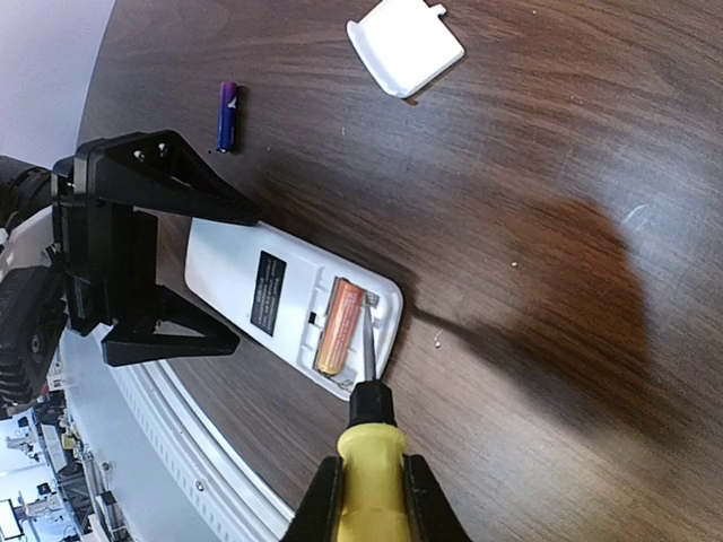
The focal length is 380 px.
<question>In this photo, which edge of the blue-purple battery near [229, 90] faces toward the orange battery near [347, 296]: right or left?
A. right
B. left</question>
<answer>A.</answer>
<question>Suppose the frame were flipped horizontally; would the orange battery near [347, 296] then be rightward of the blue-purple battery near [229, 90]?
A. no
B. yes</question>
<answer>A.</answer>
